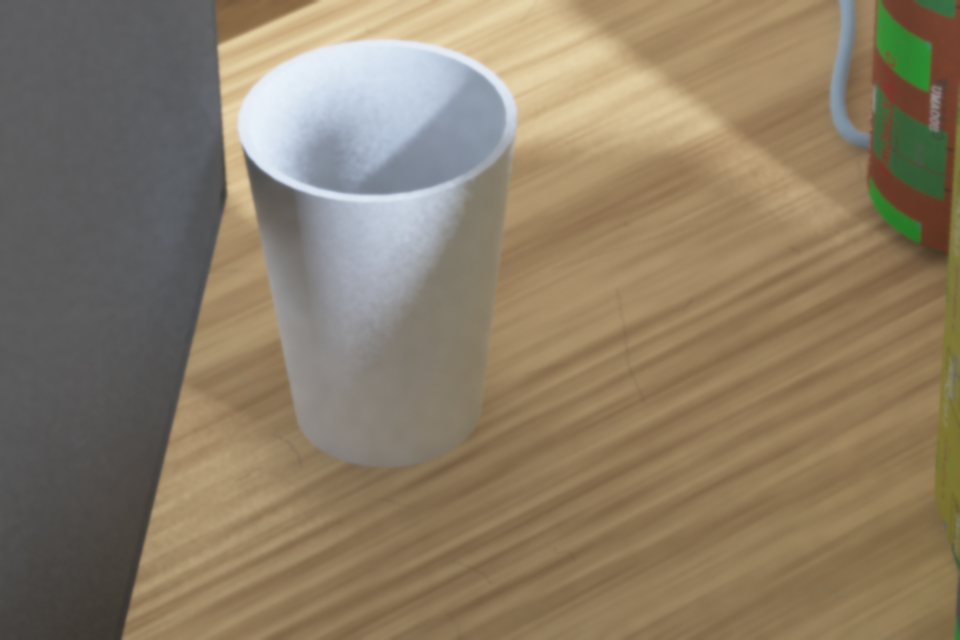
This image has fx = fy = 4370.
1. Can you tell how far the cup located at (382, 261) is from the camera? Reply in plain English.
The range from the camera to the cup located at (382, 261) is 1.27 meters.
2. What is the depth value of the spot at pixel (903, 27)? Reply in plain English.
From where the picture was taken, the spot at pixel (903, 27) is about 1.37 meters away.
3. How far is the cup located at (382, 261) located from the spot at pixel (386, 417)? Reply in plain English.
The actual distance between the cup located at (382, 261) and the spot at pixel (386, 417) is close to 0.07 meters.
